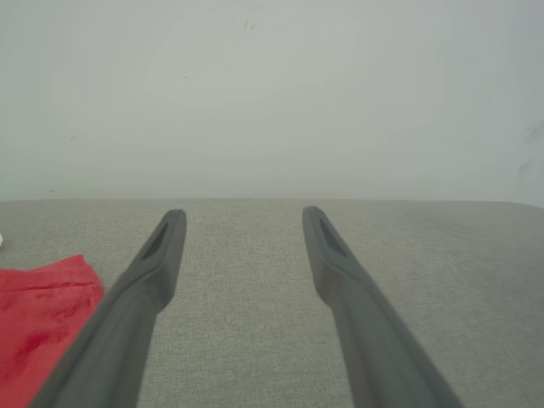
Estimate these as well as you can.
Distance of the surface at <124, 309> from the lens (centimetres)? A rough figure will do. 7 centimetres
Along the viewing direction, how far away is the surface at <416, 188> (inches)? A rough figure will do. 29 inches
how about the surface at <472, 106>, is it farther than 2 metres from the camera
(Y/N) N
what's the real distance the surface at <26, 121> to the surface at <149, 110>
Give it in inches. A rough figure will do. 9 inches
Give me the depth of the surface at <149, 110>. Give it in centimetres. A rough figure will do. 53 centimetres
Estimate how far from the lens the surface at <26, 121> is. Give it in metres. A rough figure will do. 0.49 metres
